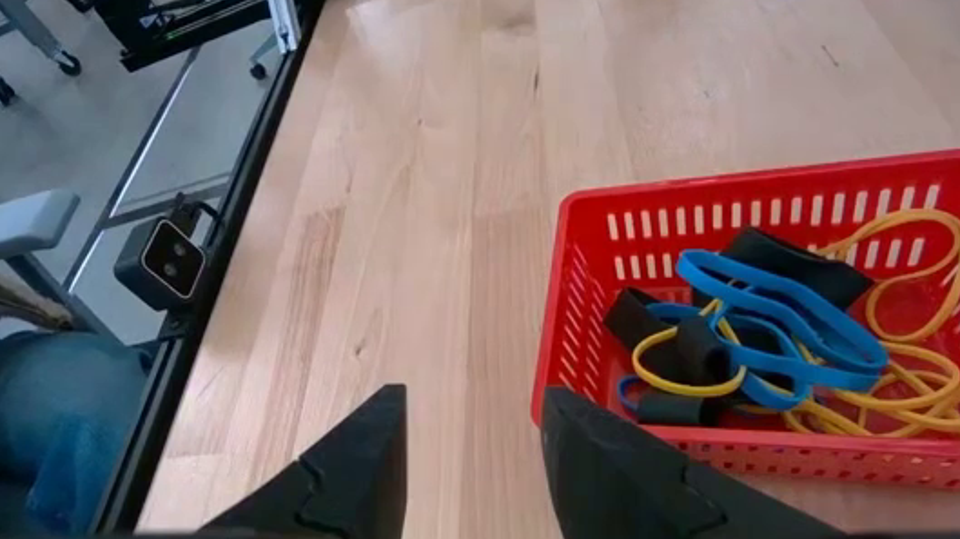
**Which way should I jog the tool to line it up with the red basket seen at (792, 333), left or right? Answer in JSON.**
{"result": "right"}

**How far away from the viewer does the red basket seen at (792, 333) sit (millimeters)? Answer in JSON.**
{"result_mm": 217}

